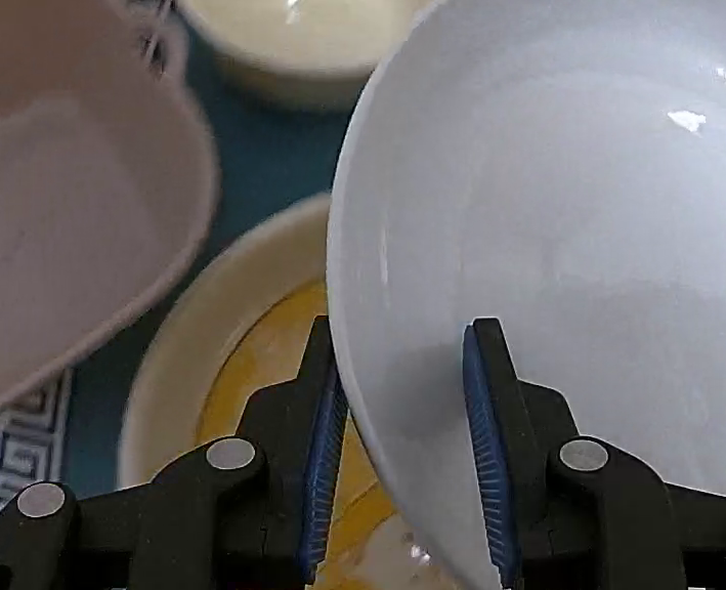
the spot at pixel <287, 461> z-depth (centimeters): 8.3
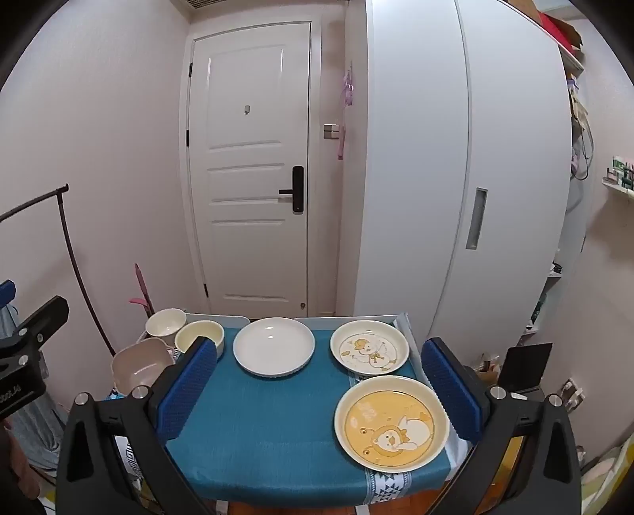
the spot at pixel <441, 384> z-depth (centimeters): 8.2
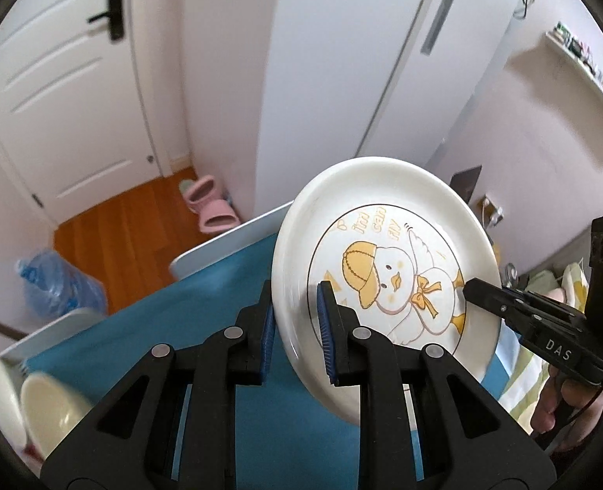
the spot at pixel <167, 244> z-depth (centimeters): 90.5
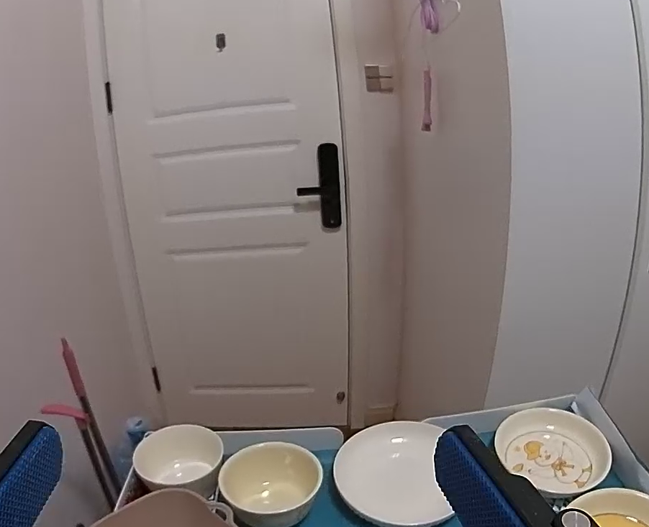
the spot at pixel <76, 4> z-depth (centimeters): 99.4
